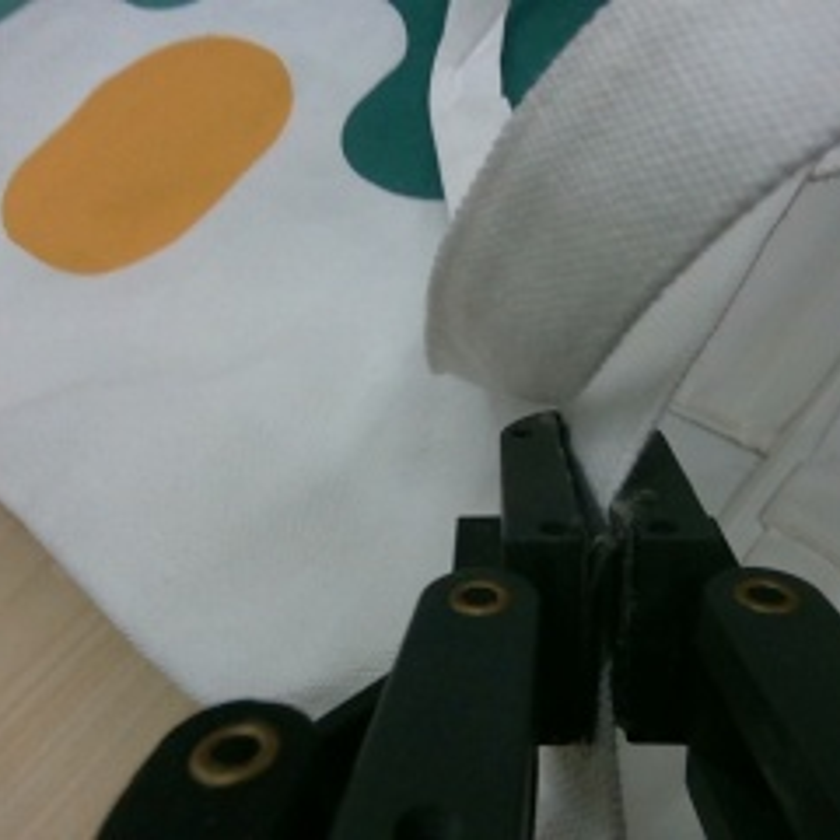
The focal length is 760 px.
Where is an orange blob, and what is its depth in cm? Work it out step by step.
Location: (173, 131)
Edge pixels: (42, 260), (255, 47)
Apparent size = sqrt((255 - 42)**2 + (260 - 47)**2) = 301 px
Actual size ~ 8.8 cm
Depth = focal length * actual size / apparent size = 760 * 8.8 / 301 = 22.2 cm
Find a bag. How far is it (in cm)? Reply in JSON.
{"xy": [113, 236], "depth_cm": 20.1}
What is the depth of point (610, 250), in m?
0.08
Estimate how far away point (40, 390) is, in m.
0.18
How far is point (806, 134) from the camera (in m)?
0.07
